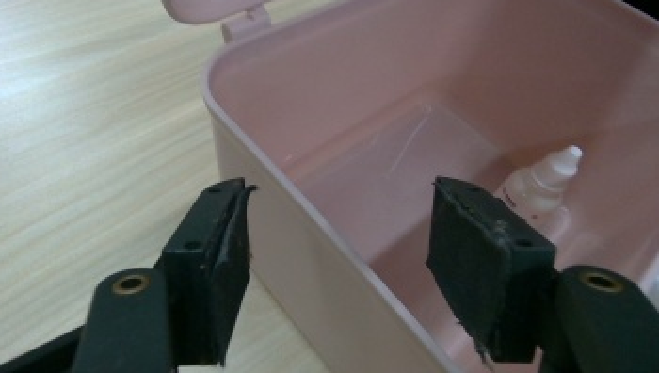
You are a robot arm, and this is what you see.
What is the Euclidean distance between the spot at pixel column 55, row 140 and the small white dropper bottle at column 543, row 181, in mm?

Roughly 309 mm.

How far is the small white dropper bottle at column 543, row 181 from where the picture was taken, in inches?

9.0 in or so.

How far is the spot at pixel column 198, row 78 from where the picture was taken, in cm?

Depth: 32.1 cm.

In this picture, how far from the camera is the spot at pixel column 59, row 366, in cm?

The camera is 6.2 cm from the spot at pixel column 59, row 366.

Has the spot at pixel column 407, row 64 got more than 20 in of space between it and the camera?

no

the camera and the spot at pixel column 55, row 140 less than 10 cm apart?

no

